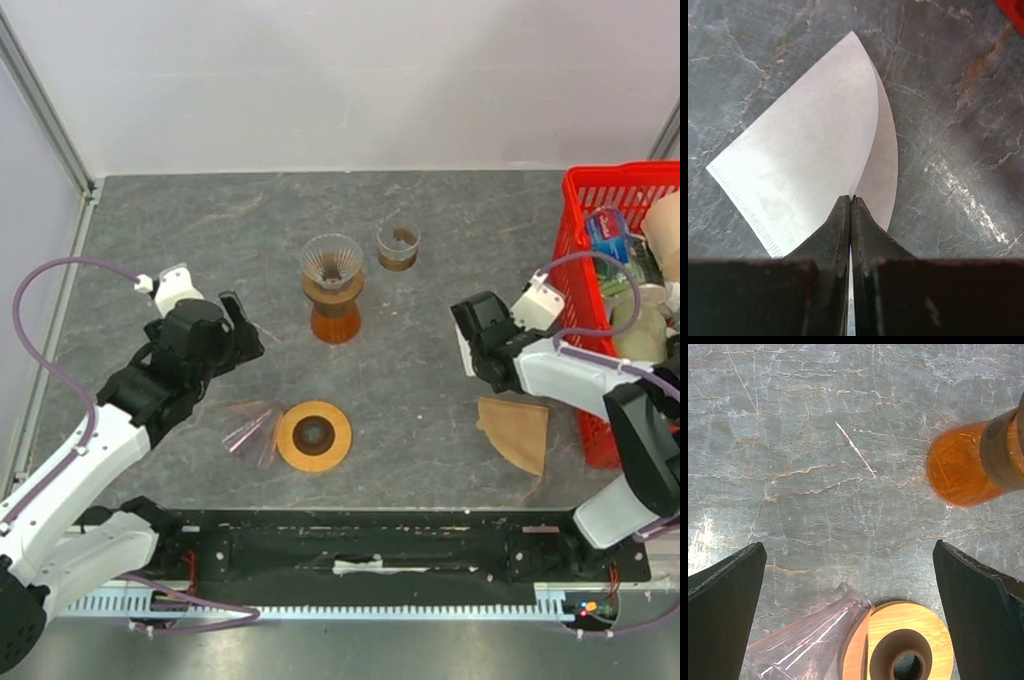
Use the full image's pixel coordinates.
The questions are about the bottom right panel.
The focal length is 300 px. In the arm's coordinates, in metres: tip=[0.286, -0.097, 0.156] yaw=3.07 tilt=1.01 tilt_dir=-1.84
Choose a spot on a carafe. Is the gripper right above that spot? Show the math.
Carafe: at (961, 473)
Spot straight below the gripper: (804, 547)
Error right in the picture ~ 0.140 m
Error up in the picture ~ 0.069 m
Picture right, in the arm's axes = (cos(yaw), sin(yaw)) = (cos(3.07), sin(3.07)) = (-0.997, 0.072)
Picture up, in the arm's axes = (-sin(yaw), cos(yaw)) = (-0.072, -0.997)
Move = error right * picture right + error up * picture up = 0.140 * (-0.997, 0.072) + 0.069 * (-0.072, -0.997) = (-0.145, -0.059) m
New position = tip + move = (0.286, -0.097) + (-0.145, -0.059) = (0.141, -0.156) m
Length of the move = sqrt((-0.145)**2 + (-0.059)**2) = 0.157 m
Lined up (within 0.02 m)? 0.157 >= 0.02, so no
